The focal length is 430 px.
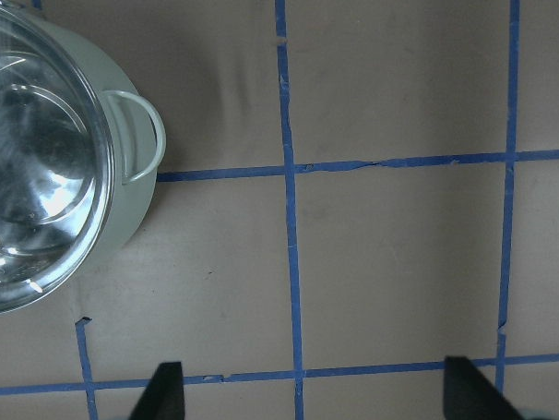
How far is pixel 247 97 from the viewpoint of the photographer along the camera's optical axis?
1.450 ft

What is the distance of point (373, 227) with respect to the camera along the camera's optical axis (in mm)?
467

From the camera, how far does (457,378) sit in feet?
0.44

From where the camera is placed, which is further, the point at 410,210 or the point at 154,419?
the point at 410,210

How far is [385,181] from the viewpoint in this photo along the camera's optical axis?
1.504ft

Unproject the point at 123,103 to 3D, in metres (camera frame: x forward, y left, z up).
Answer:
(0.338, 0.123, 0.083)

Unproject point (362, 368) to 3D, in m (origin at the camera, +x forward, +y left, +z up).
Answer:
(0.497, -0.097, -0.184)

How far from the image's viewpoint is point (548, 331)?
19.35 inches

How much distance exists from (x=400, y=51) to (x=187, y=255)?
30.9 centimetres

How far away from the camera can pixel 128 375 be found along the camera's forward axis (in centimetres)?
49.4

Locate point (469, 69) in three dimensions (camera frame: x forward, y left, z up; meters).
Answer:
(0.440, -0.195, 0.143)

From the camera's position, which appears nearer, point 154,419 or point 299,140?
point 154,419

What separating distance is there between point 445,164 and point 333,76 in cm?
15.1

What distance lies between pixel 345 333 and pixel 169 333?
20.0cm

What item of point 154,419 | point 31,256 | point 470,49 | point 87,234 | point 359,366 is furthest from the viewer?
point 359,366

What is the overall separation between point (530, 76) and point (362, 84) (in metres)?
0.17

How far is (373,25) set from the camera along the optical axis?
43.1 cm

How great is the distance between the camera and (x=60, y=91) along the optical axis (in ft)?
1.30

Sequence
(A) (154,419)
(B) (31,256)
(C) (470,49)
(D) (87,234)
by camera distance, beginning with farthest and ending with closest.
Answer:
(C) (470,49) > (B) (31,256) > (D) (87,234) > (A) (154,419)

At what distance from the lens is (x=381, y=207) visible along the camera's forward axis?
0.46 m

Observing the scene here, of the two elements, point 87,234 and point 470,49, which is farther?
point 470,49

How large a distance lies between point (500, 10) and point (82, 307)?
0.54m

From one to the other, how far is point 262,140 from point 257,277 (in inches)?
5.89
